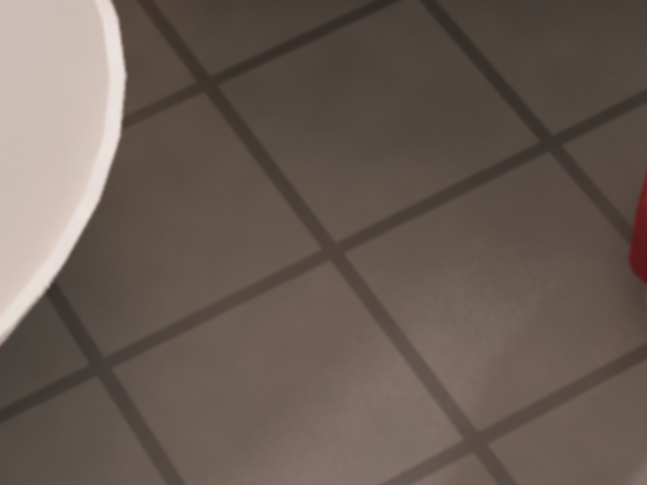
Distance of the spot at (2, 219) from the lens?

44.0 centimeters

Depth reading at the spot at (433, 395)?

42.6 centimeters

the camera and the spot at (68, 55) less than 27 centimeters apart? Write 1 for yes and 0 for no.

0

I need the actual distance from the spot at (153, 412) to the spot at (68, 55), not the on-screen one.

7.9 centimeters

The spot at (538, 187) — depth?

45.8 centimeters

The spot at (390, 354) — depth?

43.2 centimeters

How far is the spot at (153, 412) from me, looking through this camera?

42.5 centimeters

